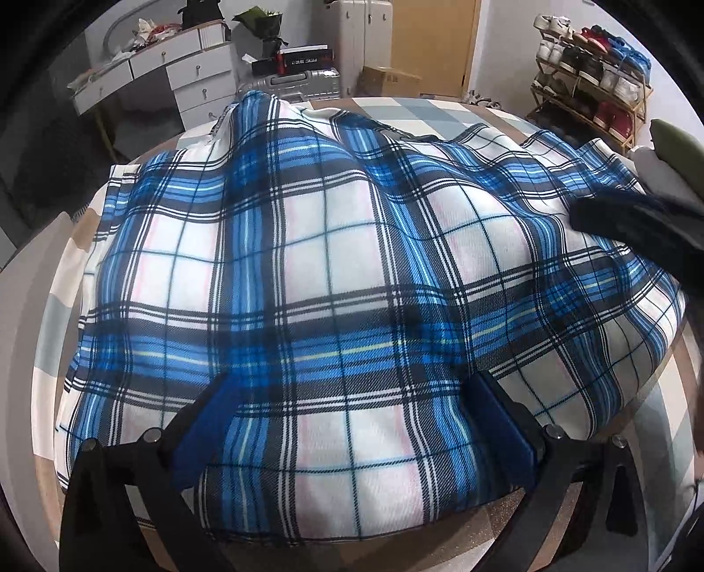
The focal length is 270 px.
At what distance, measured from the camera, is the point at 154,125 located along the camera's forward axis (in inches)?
38.86

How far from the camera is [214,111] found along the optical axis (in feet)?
3.339

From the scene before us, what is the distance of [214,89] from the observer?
0.914 meters

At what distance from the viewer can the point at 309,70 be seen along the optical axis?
2.779ft

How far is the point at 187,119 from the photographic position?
3.250 ft

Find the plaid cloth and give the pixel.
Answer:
[334, 273]

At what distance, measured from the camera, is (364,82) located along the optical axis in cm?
99.8
